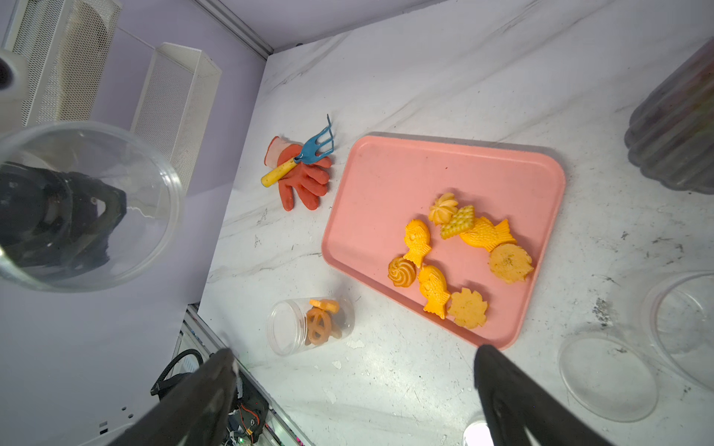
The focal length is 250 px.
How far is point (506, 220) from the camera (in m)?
0.29
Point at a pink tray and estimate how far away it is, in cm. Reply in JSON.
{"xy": [398, 175], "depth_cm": 39.9}
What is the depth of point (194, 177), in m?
0.67
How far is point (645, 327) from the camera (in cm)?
22.7
